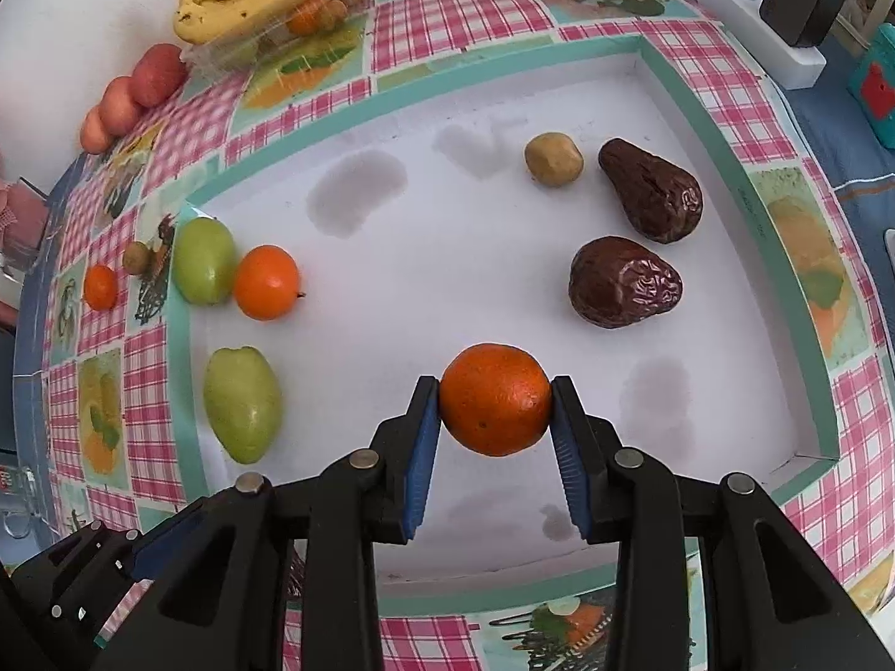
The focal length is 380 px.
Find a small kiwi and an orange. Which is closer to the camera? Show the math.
Small kiwi: pixel (552, 159), depth ~ 15.6 cm
Orange: pixel (496, 408), depth ~ 10.5 cm
Depths: 10.5 < 15.6
Closer to the camera: orange
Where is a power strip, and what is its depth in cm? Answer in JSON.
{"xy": [766, 41], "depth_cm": 17.7}
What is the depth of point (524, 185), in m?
0.177
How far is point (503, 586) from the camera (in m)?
0.118
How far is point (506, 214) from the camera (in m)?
0.173
